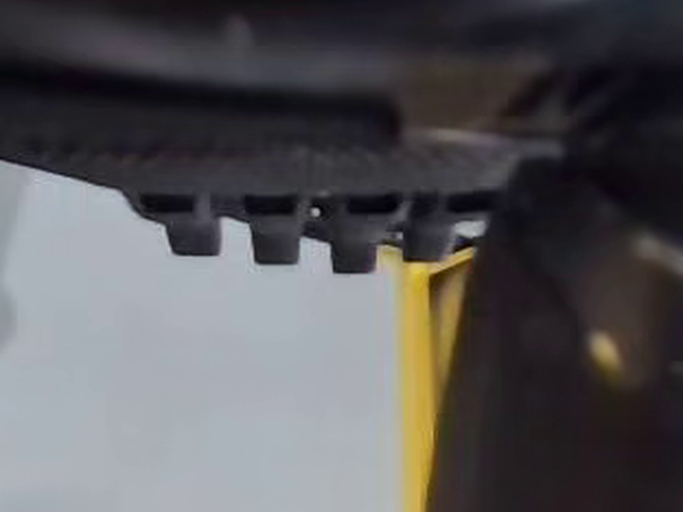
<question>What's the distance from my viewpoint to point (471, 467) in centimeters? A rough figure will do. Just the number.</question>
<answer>6</answer>
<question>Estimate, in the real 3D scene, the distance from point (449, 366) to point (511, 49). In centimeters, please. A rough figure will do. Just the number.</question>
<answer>3</answer>
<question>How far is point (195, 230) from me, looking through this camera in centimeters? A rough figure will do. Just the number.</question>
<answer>11</answer>
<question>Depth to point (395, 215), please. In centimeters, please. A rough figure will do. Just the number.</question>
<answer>10</answer>
